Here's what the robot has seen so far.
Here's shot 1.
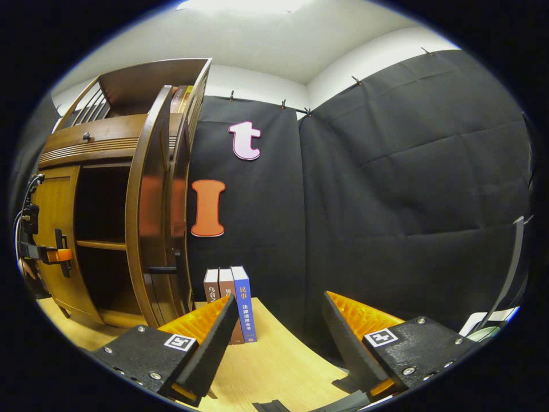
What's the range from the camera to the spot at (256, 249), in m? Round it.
approximately 0.96 m
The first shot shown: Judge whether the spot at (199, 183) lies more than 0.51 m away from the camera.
yes
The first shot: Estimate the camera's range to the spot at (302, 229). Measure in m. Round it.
approximately 1.06 m
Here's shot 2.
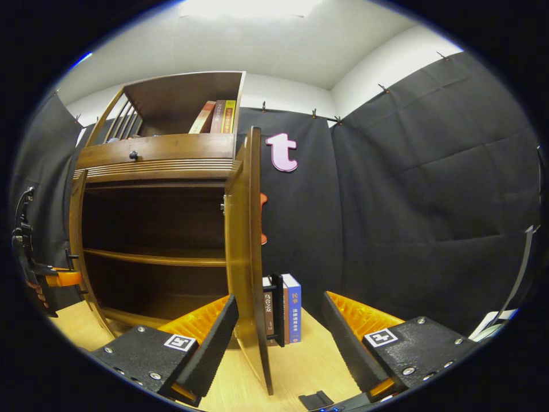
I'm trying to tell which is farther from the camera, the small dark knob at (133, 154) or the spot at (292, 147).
the spot at (292, 147)
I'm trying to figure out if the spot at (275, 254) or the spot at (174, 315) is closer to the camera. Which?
the spot at (174, 315)
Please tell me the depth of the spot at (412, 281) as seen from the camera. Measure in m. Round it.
approximately 0.58 m
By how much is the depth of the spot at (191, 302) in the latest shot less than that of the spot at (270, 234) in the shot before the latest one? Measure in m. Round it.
0.32 m
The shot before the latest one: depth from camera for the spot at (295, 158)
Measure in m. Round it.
approximately 1.12 m
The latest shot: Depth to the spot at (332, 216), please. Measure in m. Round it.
approximately 1.08 m
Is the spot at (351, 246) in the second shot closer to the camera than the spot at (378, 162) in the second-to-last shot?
no
